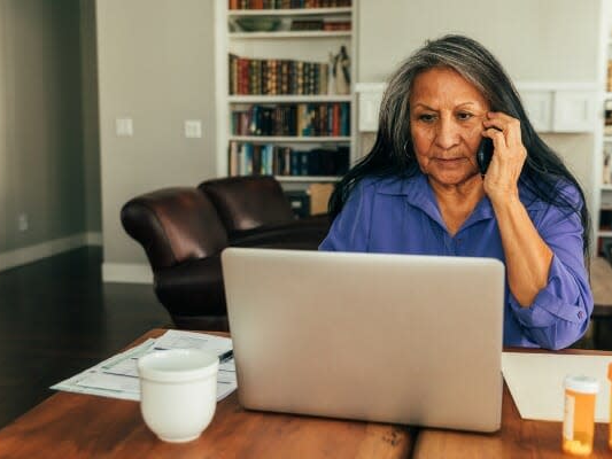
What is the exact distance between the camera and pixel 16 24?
6.47 m

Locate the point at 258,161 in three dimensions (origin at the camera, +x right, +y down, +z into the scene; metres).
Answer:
(-0.37, -0.53, 5.93)

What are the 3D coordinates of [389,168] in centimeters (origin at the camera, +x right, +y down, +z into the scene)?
(19, -14, 170)

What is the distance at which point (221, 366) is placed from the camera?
1.26m

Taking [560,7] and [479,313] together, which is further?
[560,7]

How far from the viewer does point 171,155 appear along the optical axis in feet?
19.0

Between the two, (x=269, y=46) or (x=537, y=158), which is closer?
(x=537, y=158)

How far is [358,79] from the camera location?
5.46 meters

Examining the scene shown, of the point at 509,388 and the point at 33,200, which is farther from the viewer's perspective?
the point at 33,200

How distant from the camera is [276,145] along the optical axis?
6122 mm

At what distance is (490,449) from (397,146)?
88 centimetres

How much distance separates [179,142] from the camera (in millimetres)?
5756

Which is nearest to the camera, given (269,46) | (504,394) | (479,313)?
(479,313)

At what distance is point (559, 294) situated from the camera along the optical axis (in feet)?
4.20

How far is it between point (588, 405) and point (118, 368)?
722 millimetres

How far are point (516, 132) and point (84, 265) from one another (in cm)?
564

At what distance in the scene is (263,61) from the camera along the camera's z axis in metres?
5.85

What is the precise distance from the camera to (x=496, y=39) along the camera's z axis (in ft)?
16.9

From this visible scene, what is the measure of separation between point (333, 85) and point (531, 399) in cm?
494

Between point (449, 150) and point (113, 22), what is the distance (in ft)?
15.7

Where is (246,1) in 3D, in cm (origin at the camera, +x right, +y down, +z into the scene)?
(-46, -174, 581)

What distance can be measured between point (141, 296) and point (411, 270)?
4.56 metres

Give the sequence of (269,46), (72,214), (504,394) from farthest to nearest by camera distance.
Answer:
(72,214), (269,46), (504,394)
